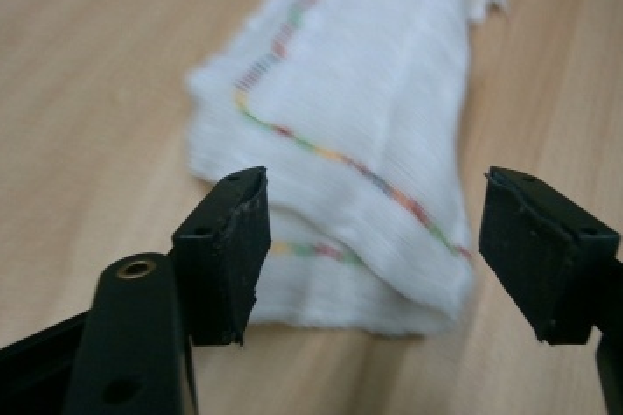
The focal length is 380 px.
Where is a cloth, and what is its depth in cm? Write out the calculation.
Location: (361, 182)
Endpoints: (189, 142), (455, 166)
Span in pixels = sqrt((455 - 189)**2 + (166 - 142)**2) = 267 px
True span ~ 12.2 cm
Distance from the camera = focal length * true span / span in pixels = 380 * 12.2 / 267 = 17.4 cm
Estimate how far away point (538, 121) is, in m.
0.194
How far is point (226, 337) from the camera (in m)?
0.078
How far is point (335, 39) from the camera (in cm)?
18.4
